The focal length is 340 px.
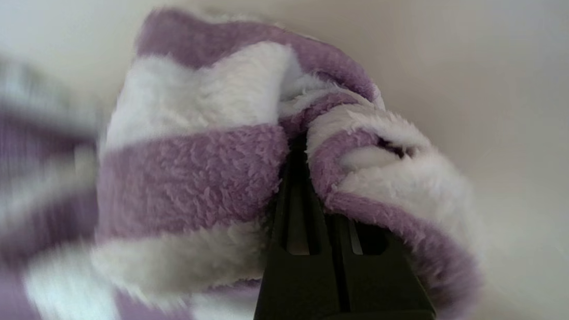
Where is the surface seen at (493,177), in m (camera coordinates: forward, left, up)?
(0.142, -0.092, -0.008)

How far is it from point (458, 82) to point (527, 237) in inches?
2.93

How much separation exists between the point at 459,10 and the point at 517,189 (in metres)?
0.08

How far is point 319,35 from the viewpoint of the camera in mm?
134

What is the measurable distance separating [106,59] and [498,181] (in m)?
0.18

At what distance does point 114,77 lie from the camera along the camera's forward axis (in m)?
0.15

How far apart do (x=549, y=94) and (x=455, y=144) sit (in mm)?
38

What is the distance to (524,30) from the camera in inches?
4.73

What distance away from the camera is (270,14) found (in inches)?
5.27

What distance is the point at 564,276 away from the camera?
0.436 ft

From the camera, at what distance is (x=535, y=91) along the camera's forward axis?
126 millimetres

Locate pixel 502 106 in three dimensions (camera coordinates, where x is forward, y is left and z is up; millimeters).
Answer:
(132, -88, 22)

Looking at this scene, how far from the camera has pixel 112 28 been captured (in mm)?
139

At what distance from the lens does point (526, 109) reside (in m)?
0.13

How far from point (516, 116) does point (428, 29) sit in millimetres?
50

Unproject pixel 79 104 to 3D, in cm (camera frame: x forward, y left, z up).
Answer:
(15.3, 9.2, 2.5)

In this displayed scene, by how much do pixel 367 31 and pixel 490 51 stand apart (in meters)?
0.05

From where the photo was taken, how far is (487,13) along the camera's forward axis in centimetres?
12.2

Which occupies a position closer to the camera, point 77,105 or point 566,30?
point 566,30
